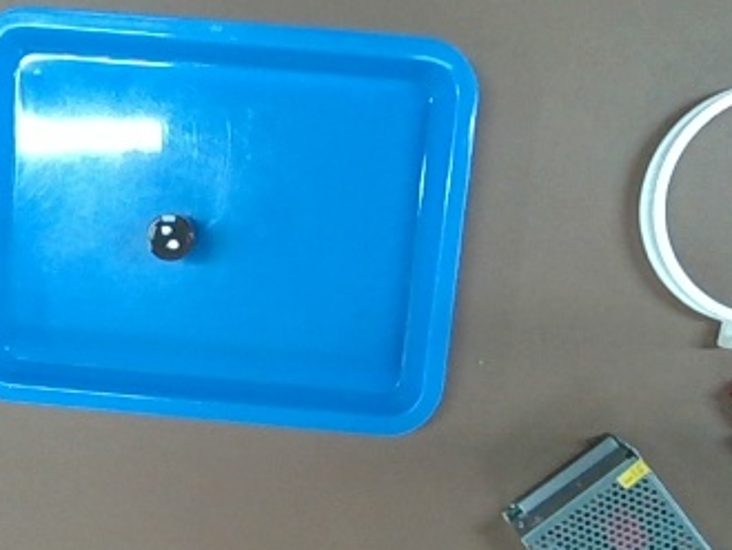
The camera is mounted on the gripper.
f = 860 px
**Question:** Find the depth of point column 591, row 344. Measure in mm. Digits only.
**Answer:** 635

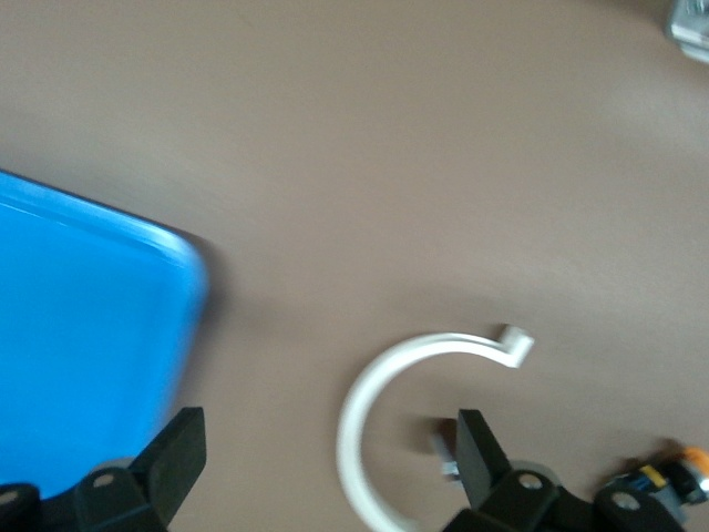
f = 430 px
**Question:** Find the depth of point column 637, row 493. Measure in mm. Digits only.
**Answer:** 96

